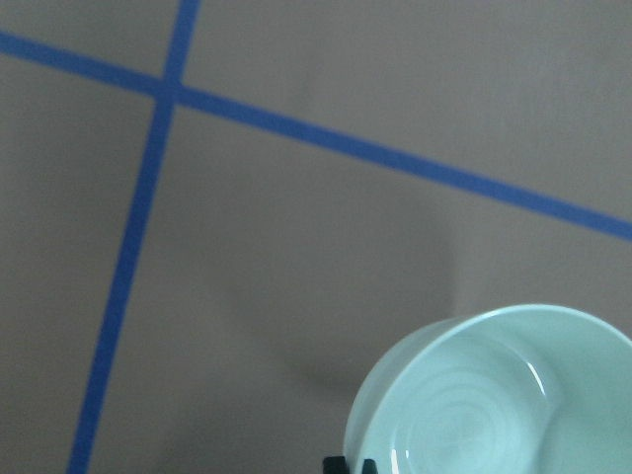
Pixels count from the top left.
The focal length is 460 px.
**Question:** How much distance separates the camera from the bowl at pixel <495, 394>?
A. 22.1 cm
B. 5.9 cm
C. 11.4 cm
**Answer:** A

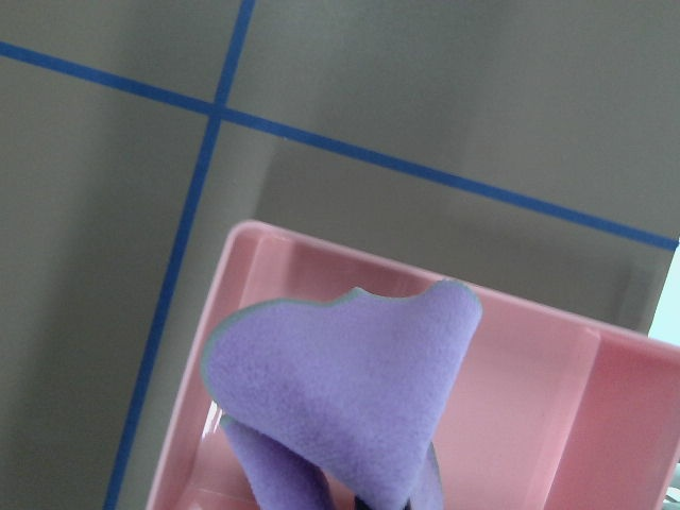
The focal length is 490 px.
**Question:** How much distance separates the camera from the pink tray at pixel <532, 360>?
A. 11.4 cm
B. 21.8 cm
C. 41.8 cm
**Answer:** C

